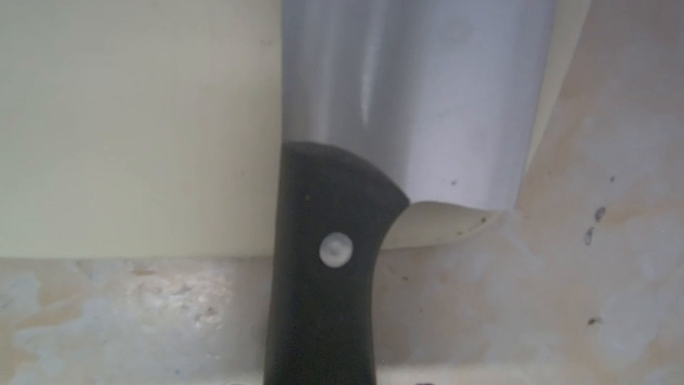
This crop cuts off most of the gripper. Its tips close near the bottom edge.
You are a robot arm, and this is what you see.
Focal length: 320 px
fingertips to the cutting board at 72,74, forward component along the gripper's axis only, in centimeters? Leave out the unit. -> 1.4
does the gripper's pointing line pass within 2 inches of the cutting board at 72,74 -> No.
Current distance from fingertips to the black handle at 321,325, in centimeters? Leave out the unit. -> 3.0
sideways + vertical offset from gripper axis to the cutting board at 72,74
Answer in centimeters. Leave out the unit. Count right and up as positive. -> (-6.0, 7.8)
